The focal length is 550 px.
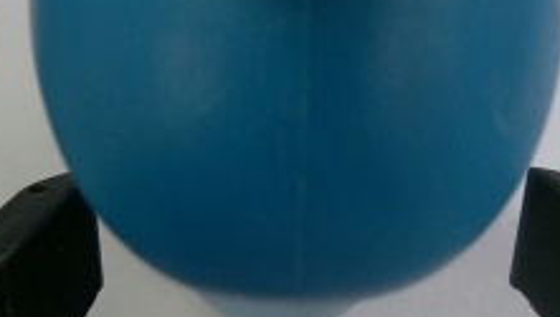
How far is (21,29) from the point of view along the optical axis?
230mm

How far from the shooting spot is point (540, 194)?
0.318ft

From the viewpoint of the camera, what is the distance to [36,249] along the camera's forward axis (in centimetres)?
7.7

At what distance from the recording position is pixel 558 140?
218 mm

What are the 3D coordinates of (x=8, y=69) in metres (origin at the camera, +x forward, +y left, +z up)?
(0.224, 0.113, 0.037)

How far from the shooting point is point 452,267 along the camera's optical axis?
0.203 m

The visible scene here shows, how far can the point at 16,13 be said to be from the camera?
0.761ft

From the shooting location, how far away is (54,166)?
0.213 m

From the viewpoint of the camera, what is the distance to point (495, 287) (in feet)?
0.658

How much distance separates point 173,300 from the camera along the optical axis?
0.649ft
